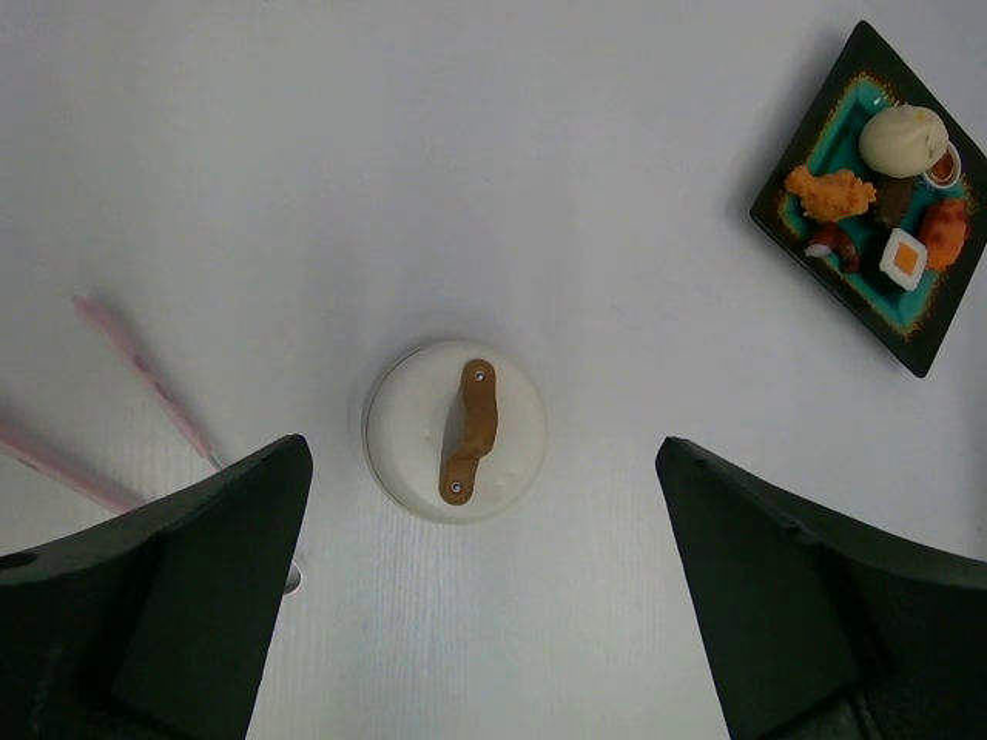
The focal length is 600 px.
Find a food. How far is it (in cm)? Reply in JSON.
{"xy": [838, 196], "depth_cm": 42.6}
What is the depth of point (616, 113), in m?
0.413
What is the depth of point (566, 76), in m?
0.402
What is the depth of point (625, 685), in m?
0.387
